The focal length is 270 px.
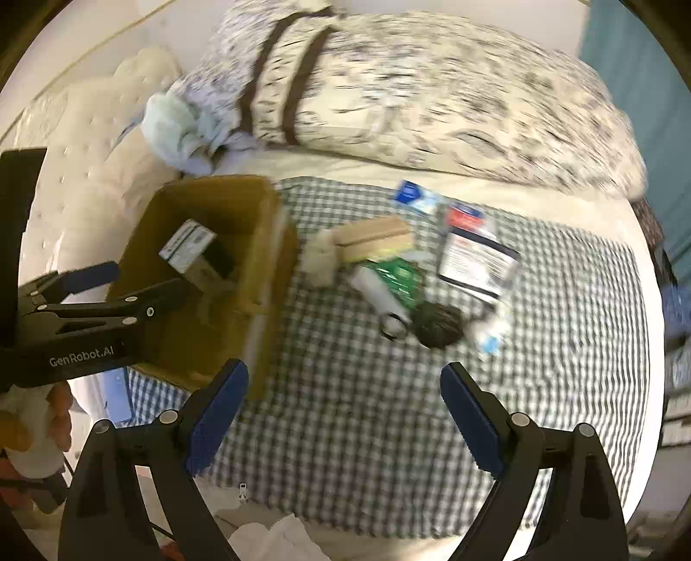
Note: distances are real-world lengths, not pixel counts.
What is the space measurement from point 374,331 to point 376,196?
0.237m

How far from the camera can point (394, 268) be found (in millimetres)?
364

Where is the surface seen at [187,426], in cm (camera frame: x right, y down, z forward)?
(-4.8, 4.2, 6.3)

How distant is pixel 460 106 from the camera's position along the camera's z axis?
33.9 centimetres

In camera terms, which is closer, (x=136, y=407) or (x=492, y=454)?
(x=492, y=454)

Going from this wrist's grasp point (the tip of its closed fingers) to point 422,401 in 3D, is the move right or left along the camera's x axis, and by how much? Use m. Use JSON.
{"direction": "right", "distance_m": 0.096}

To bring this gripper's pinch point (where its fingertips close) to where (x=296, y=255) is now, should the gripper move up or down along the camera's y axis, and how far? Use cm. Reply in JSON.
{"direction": "up", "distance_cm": 8.6}

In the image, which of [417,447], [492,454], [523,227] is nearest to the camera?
[492,454]

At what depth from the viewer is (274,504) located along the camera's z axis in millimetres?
260

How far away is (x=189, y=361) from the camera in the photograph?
1.156 feet

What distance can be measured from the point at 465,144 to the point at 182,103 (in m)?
0.560

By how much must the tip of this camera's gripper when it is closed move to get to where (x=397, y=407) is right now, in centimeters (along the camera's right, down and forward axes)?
(6.5, 11.2, 17.2)

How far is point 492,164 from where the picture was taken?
37.3cm

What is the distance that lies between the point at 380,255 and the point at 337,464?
286mm

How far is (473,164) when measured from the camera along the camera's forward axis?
38.7 cm

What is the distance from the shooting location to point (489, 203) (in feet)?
1.330

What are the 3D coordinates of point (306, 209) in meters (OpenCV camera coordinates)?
(-0.067, -0.138, 0.448)

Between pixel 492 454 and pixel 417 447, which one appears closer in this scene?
pixel 492 454

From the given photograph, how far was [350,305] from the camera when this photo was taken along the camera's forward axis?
36.5cm

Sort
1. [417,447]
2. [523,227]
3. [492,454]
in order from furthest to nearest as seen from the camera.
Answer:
[523,227] → [417,447] → [492,454]

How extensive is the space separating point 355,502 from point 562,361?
1.174ft

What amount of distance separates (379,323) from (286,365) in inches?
5.39

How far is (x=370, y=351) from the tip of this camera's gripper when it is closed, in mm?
214

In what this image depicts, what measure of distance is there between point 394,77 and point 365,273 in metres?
0.345

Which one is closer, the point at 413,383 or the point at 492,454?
the point at 492,454

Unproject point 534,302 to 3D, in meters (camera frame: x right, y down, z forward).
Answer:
(0.290, 0.023, 0.331)

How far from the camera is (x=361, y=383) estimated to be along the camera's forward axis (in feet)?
1.049
